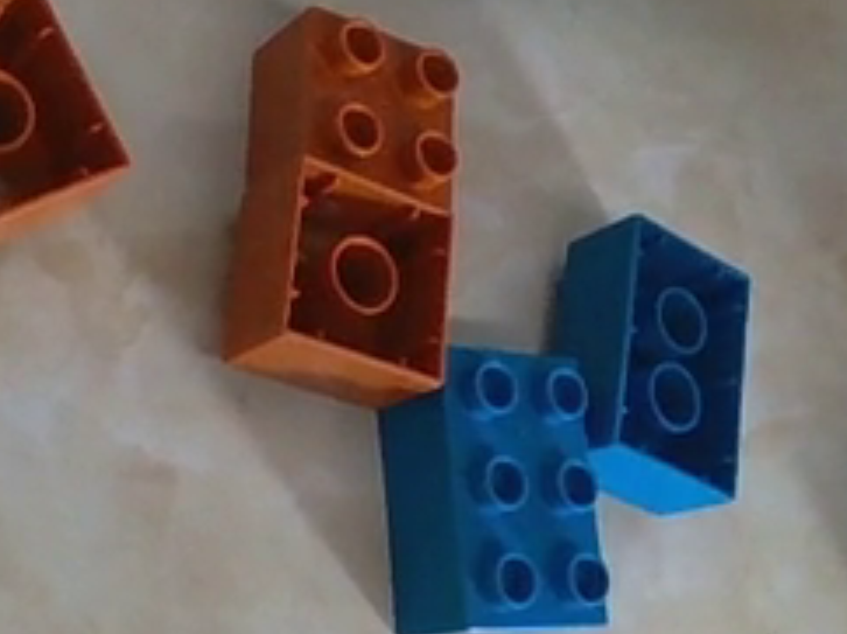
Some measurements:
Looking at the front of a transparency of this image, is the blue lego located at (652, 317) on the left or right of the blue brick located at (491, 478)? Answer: Right
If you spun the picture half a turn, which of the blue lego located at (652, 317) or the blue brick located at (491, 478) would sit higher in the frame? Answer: The blue brick
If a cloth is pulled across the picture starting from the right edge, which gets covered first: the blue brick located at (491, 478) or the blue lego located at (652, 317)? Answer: The blue lego
